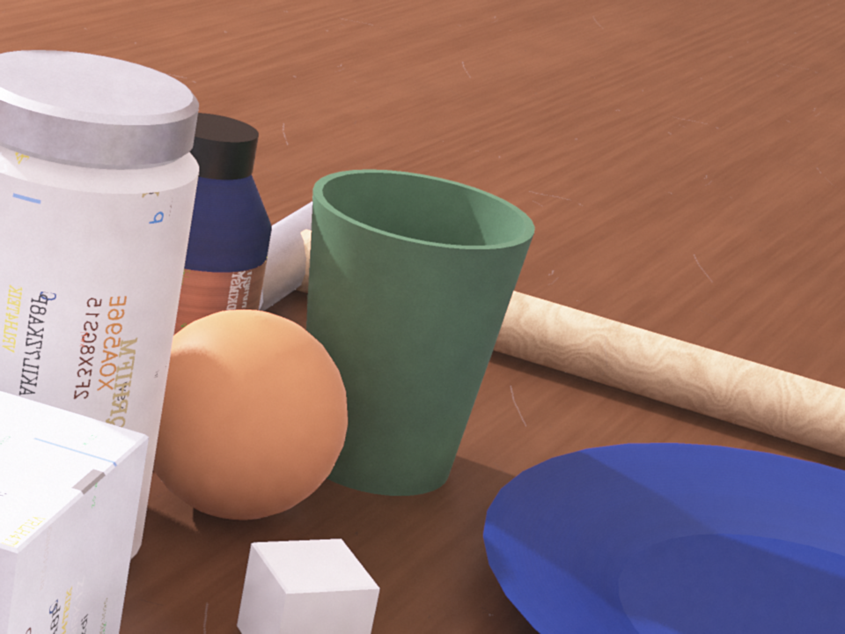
- the cup seen at (x=408, y=314)/the spot at (x=608, y=138) farther from lens: the spot at (x=608, y=138)
- 3D distance between the block seen at (x=306, y=590) and the ball seen at (x=248, y=415): 73mm
- the block seen at (x=306, y=590) depth estimate: 562mm
